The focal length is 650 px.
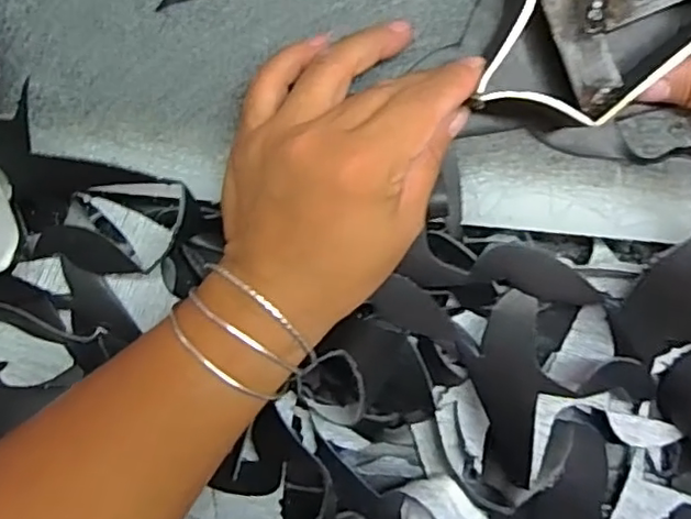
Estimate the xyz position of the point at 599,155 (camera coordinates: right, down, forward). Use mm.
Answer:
(116, -50, 314)

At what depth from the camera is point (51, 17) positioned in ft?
0.941

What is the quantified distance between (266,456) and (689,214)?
23.3cm

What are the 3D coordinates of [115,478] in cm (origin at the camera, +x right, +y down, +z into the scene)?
(-9.3, 8.7, 25.9)

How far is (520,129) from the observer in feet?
1.033

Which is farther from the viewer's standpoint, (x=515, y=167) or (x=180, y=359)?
(x=515, y=167)

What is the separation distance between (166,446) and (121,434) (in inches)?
0.75

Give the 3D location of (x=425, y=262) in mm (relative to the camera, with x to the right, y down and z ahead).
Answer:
(37, 0, 319)

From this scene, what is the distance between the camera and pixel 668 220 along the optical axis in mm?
327

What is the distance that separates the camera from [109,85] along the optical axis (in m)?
0.294

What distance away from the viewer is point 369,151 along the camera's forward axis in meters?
0.245

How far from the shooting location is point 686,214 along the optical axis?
12.84 inches

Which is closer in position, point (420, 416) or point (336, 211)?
point (336, 211)

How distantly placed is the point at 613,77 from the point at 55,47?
0.257 metres

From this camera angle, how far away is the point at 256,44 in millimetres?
297

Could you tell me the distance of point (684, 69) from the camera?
0.295 metres

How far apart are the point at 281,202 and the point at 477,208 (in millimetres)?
106

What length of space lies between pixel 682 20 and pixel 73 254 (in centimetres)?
30.9

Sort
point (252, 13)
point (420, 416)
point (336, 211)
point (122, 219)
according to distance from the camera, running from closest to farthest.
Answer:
point (336, 211) → point (252, 13) → point (122, 219) → point (420, 416)

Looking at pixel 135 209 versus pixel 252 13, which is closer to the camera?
pixel 252 13

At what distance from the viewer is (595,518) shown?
1.178 feet

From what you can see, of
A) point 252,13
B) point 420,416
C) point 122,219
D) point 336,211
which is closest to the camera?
point 336,211

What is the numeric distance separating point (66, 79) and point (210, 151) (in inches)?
3.07
